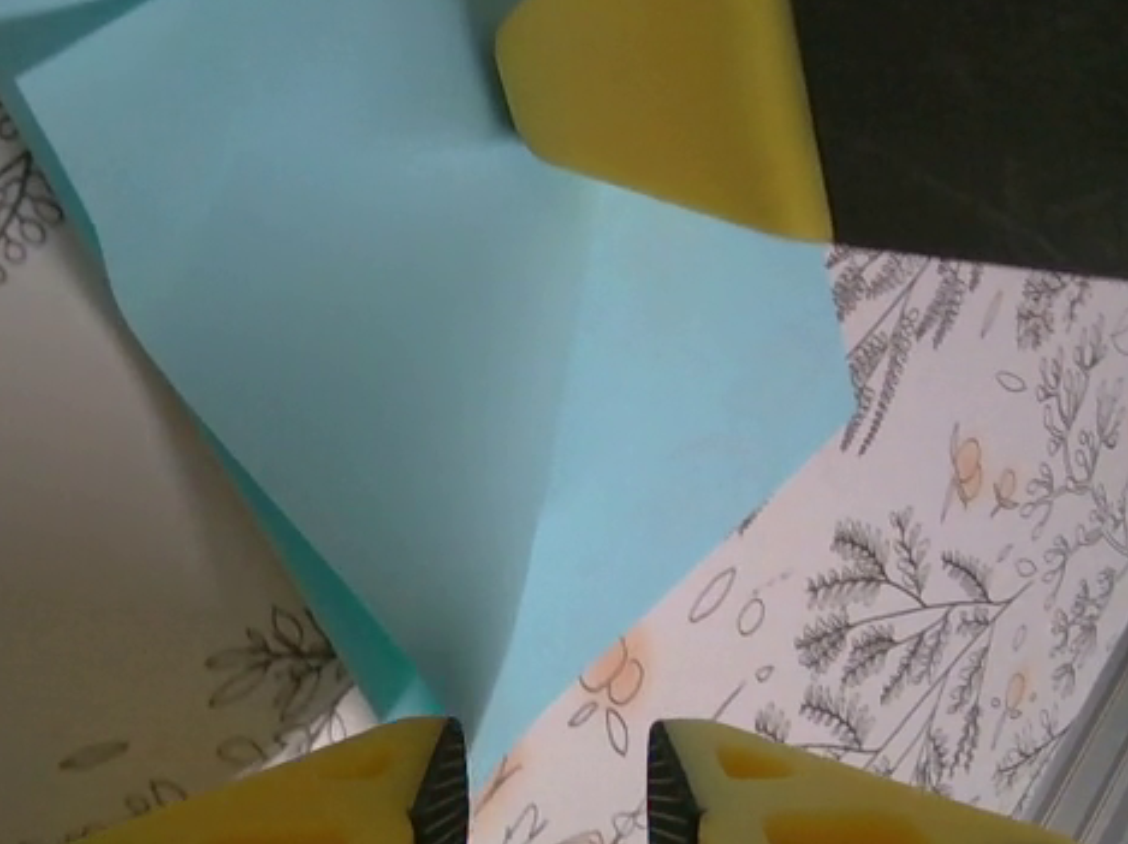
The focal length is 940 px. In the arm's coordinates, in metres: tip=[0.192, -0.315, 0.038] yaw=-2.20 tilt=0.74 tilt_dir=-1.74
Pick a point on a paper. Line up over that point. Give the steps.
Paper: pixel (436, 321)
Spot straight below the gripper: (430, 685)
Error right in the picture ≈ 0.002 m
Error up in the picture ≈ 0.043 m
Picture right, in the arm's axes = (cos(yaw), sin(yaw)) = (cos(-2.20), sin(-2.20)) = (-0.589, -0.808)
Picture up, in the arm's axes = (-sin(yaw), cos(yaw)) = (0.808, -0.589)
Move = error right × picture right + error up × picture up = 0.002 × (-0.589, -0.808) + 0.043 × (0.808, -0.589) = (0.034, -0.027) m
New position = tip + move = (0.192, -0.315) + (0.034, -0.027) = (0.226, -0.342) m
Distance to move = √(0.034² + (-0.027)²) = 0.043 m
Lined up before the move (within 0.02 m)? 0.043 ≥ 0.02, so no
